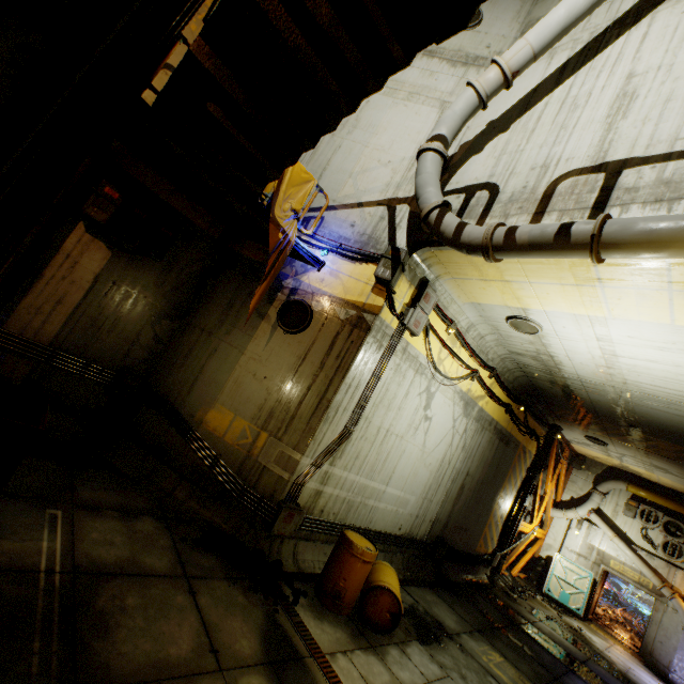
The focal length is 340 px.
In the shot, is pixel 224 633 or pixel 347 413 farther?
pixel 347 413

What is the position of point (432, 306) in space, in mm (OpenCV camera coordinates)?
(2154, -854, 8156)

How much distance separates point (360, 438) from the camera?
7.79 m

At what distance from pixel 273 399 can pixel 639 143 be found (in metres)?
7.63

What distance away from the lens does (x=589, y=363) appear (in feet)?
28.3

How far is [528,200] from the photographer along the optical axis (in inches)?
239

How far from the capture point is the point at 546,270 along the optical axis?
6.18m

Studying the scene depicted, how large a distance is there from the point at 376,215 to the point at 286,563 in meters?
7.75

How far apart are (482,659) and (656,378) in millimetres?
7240

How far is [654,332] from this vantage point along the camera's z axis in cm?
627

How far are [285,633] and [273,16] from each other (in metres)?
8.50

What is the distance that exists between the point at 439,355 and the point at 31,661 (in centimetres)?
843

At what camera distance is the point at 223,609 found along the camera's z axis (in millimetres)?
4852

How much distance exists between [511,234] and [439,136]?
3.02 meters

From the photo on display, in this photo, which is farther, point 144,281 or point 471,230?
point 144,281

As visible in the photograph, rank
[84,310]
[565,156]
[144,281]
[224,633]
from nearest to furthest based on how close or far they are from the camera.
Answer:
[224,633] < [565,156] < [84,310] < [144,281]

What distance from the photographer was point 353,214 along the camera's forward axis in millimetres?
8188

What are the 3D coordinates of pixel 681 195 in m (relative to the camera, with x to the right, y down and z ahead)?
(4.44, -1.92, 4.48)

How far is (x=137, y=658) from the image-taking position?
3.57 meters

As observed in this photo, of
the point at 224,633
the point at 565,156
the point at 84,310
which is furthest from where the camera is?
the point at 84,310

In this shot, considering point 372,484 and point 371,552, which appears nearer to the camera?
point 371,552

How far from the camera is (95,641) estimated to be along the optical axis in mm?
3518

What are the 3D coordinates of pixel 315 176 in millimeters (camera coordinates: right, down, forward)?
(-664, -4187, 8672)
